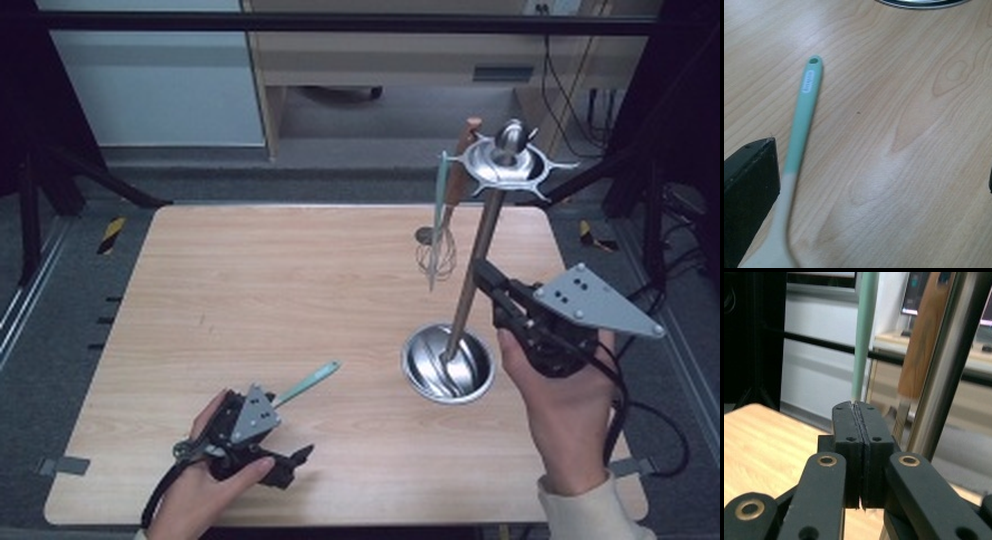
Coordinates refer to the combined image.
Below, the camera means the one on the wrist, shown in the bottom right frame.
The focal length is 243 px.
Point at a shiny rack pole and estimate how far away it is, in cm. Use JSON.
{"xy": [947, 356], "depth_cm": 13.2}
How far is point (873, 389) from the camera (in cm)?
160.3
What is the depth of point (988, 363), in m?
1.18
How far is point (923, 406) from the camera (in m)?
0.15
